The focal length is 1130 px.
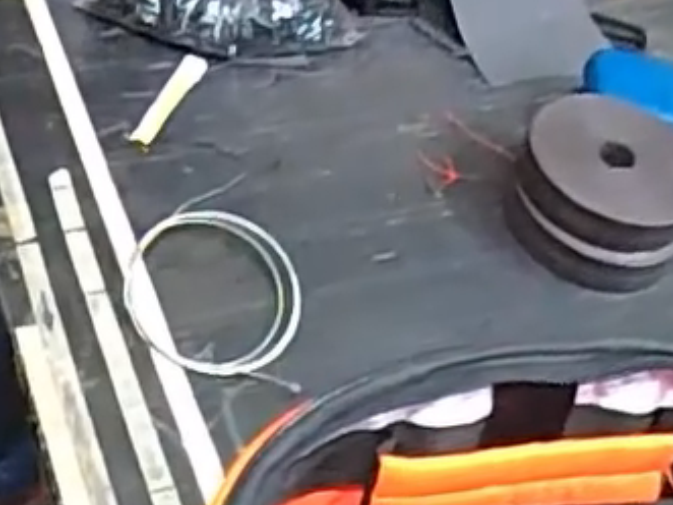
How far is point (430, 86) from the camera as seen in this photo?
0.75m

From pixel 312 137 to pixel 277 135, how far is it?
0.02m

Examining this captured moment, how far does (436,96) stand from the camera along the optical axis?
74.4cm

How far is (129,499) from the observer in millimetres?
541

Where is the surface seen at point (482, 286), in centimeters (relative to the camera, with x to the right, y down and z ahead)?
(7.9, 1.7, 65.3)

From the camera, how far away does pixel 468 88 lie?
757mm

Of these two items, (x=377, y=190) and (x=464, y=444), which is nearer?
(x=464, y=444)

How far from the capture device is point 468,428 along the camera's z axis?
482 millimetres

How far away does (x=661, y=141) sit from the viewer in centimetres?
67.8

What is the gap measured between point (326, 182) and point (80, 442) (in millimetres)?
218

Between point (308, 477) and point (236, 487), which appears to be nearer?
point (236, 487)

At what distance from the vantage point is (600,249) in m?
0.66

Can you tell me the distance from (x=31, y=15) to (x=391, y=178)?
0.863 feet

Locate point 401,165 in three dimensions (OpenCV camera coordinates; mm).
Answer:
(39, -53, 699)

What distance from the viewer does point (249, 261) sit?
2.042 ft

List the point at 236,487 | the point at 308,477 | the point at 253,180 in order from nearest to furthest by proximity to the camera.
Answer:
the point at 236,487 → the point at 308,477 → the point at 253,180

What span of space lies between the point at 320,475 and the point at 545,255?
0.781 ft

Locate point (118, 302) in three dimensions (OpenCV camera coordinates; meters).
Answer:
(-0.112, 0.026, 0.583)

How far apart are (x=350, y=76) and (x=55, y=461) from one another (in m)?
0.33

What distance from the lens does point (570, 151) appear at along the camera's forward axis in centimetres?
66.2

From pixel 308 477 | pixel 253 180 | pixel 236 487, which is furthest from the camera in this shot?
pixel 253 180

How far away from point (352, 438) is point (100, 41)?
1.199 ft

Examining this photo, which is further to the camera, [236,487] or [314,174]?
[314,174]
